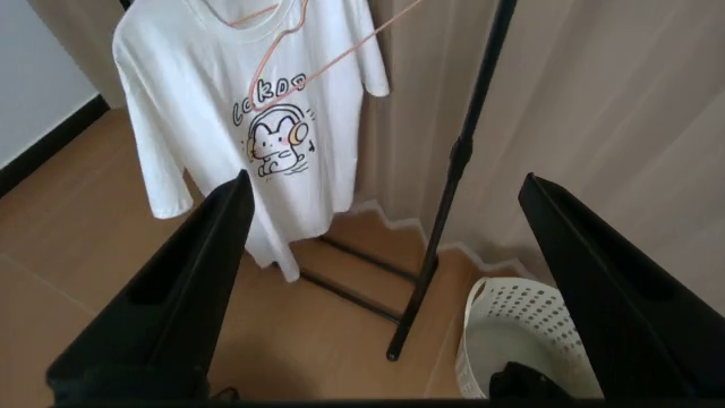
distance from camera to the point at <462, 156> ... 0.62 m
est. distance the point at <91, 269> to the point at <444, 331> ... 1.28 m
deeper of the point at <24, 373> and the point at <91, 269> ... the point at <91, 269>
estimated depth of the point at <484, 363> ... 1.16 m
